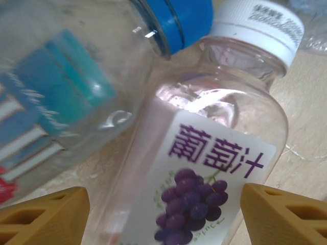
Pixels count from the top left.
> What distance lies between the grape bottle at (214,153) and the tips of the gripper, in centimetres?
3.2cm from the fingertips.
